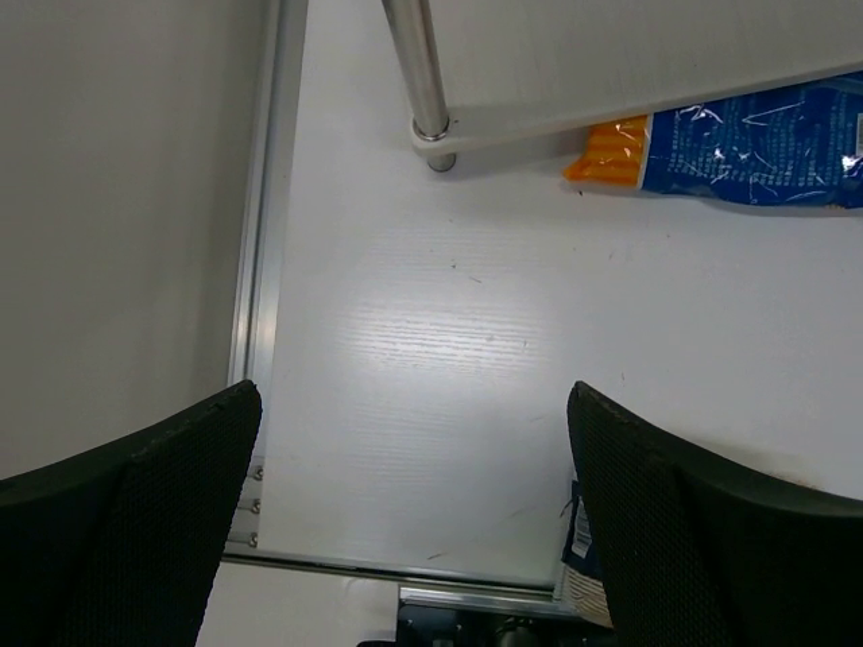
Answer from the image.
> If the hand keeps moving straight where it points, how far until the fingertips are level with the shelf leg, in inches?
approximately 9.2 inches
